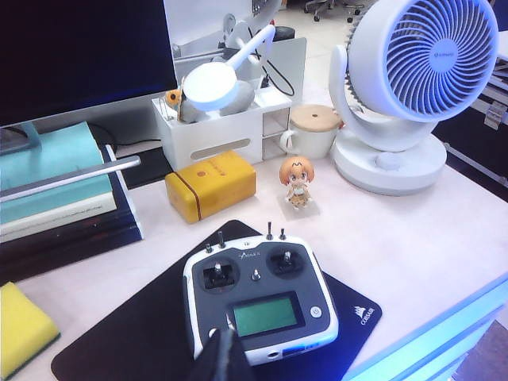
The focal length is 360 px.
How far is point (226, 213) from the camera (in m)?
0.619
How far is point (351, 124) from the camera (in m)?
0.653
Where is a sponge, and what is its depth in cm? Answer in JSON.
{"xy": [27, 329], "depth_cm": 41.9}
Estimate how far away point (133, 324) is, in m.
0.456
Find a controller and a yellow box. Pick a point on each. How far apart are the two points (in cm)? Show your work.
Controller: pixel (258, 286), depth ≈ 43.8 cm
Yellow box: pixel (212, 184), depth ≈ 58.5 cm
Offset in the image plane ≈ 14.8 cm
Depth offset = 58.5 − 43.8 = 14.7 cm
Straight-line distance = √(offset in the image plane² + depth offset²) = √(14.8² + 14.7²) = 20.9 cm
